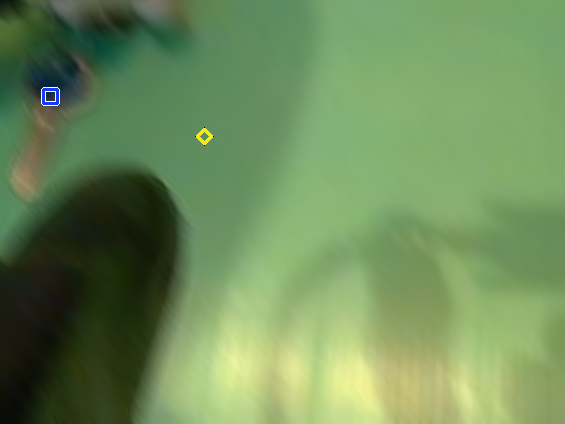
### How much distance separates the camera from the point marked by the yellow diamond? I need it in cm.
24.4 cm

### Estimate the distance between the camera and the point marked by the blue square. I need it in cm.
25.7 cm

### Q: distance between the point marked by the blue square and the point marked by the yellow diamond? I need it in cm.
5.0 cm

